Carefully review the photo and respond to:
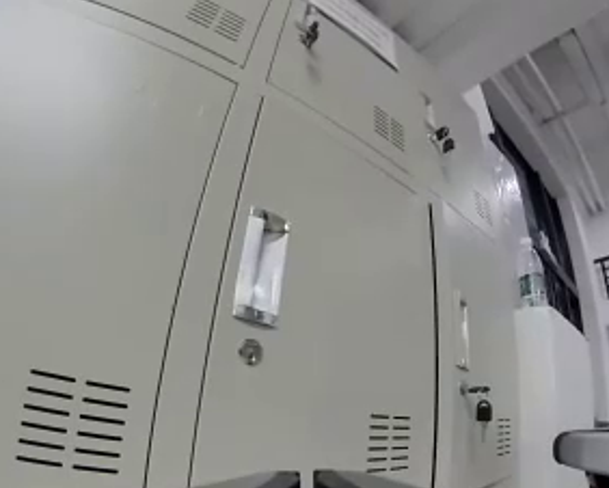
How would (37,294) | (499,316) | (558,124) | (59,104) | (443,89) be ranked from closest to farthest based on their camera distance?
(37,294)
(59,104)
(499,316)
(443,89)
(558,124)

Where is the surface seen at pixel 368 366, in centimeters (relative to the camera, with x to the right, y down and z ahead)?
(6.7, 12.5, 31.8)

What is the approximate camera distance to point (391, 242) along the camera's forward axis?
1.348ft

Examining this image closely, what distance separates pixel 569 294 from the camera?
155.45 inches

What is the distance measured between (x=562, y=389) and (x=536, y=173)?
5.606 m

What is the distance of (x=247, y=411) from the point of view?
0.230 meters

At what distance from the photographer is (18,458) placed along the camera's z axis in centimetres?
13.3

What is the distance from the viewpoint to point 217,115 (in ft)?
1.055

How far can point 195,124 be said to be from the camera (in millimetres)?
303

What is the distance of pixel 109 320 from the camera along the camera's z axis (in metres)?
0.201

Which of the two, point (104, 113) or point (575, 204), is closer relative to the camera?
point (104, 113)

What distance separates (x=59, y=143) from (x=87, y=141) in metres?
0.022

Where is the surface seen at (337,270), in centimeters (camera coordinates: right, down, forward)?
(3.5, 2.8, 33.9)

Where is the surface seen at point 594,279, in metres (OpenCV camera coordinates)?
(4.886, 0.399, 4.436)

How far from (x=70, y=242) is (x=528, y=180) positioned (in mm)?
5734

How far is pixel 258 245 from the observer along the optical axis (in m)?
0.294

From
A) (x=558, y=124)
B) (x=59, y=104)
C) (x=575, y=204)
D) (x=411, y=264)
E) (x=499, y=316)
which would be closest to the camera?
(x=59, y=104)

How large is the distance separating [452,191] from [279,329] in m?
0.458

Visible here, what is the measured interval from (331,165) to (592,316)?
19.460 feet

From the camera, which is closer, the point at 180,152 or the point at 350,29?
the point at 180,152

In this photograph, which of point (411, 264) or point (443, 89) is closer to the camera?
point (411, 264)

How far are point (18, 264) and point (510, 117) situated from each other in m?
5.257

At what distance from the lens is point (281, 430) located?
0.239 metres
